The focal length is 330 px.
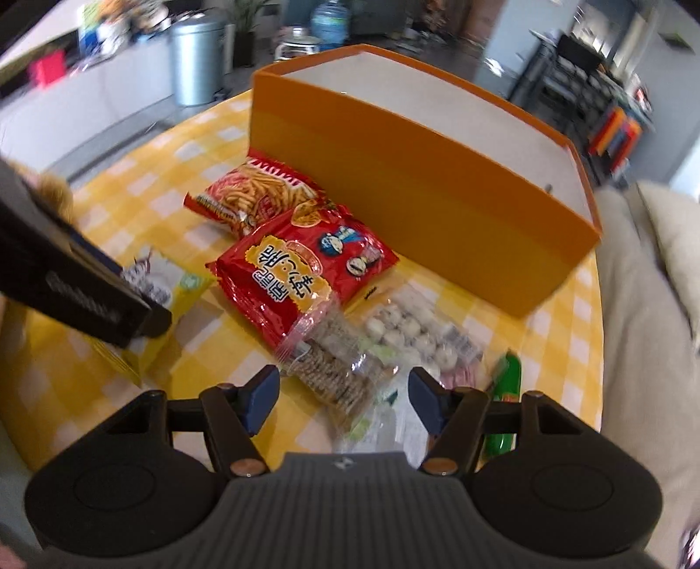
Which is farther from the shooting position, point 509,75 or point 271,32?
point 509,75

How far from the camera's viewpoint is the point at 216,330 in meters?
0.21

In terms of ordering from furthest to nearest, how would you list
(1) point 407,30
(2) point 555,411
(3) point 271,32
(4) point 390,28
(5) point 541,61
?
1. (1) point 407,30
2. (4) point 390,28
3. (5) point 541,61
4. (3) point 271,32
5. (2) point 555,411

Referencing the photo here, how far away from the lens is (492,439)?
0.606 ft

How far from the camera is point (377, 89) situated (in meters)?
0.37

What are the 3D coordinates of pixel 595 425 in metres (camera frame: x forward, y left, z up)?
(0.219, -0.229, -0.119)

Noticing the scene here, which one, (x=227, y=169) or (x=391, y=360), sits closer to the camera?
(x=391, y=360)

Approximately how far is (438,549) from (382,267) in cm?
21.9

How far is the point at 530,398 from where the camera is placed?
0.268 feet

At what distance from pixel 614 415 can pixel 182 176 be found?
61.1cm

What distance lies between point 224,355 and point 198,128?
0.29 metres

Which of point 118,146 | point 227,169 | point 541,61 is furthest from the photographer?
point 541,61

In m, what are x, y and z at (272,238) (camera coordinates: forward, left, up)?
(0.224, 0.051, 0.040)

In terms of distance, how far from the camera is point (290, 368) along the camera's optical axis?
0.586 feet

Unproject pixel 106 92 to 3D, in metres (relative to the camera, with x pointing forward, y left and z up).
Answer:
(0.879, 0.981, 0.835)

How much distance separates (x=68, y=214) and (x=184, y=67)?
1.26m

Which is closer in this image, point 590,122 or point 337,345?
point 337,345

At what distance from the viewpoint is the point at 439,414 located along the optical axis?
0.09m

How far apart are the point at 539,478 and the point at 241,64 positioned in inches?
81.63

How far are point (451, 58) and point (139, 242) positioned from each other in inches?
151.05

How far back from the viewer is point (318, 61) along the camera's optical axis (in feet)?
0.91

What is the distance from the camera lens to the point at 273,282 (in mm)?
209

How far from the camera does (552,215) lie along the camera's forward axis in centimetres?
18.6
